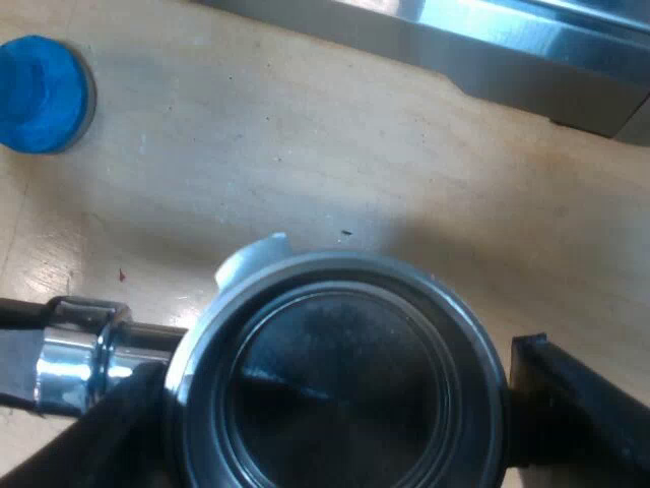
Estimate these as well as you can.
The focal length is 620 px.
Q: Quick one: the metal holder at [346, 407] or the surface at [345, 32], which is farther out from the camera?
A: The surface at [345, 32]
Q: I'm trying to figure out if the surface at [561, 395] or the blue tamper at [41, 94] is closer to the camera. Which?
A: The surface at [561, 395]
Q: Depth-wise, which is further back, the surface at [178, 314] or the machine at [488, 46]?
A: The surface at [178, 314]
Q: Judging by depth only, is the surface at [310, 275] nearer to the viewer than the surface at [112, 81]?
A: Yes
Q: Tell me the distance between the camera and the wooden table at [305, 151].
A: 263mm
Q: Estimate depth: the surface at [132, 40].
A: 275mm
